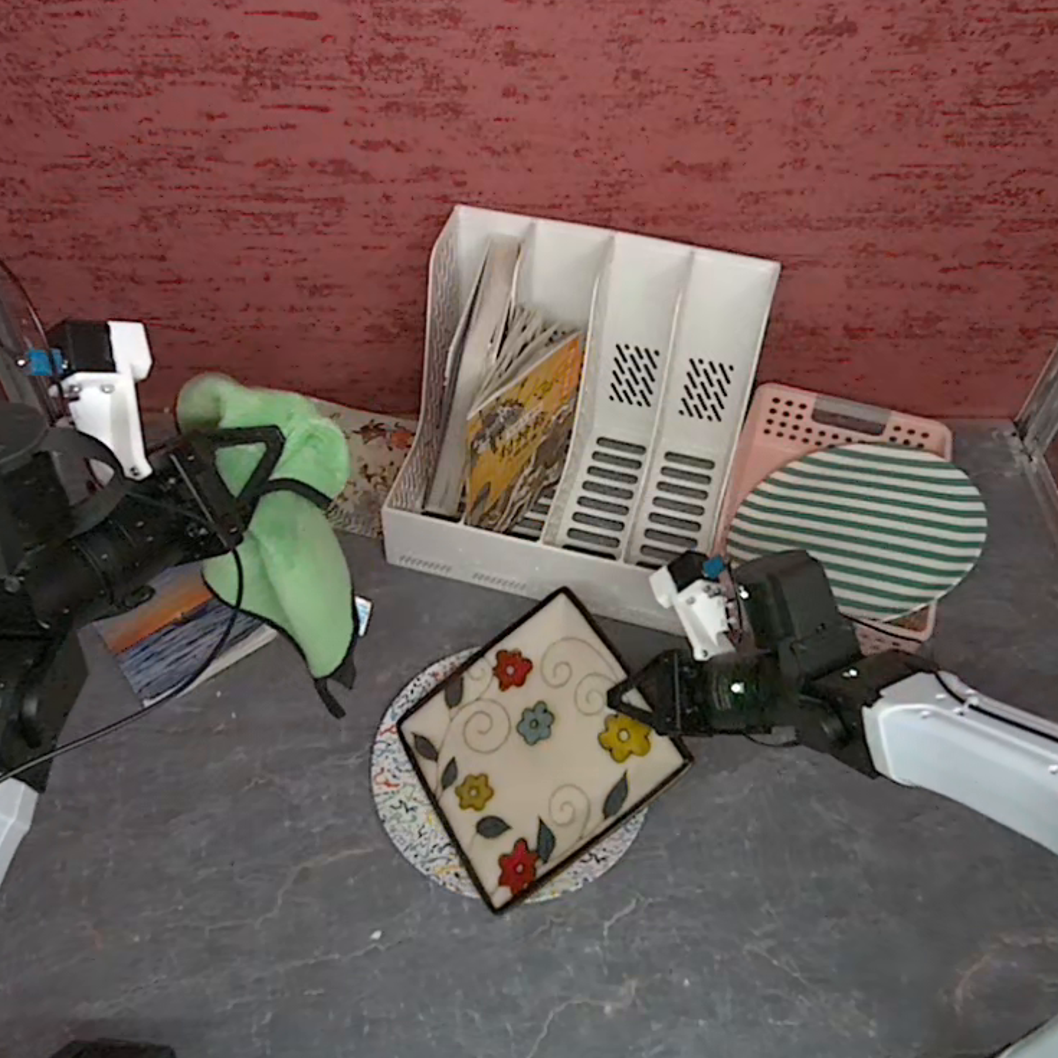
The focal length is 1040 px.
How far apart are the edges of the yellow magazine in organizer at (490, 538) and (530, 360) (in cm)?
21.3
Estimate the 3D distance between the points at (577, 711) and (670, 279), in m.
0.433
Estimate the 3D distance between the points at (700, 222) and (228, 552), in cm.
69.3
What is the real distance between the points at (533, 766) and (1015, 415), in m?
0.782
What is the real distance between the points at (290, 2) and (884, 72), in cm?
52.9
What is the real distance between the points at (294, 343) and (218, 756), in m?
0.473
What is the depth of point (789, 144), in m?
0.993
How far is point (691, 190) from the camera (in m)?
1.028
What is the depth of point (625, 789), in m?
0.847
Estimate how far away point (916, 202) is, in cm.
104.4
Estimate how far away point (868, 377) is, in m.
1.229
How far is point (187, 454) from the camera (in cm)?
55.7
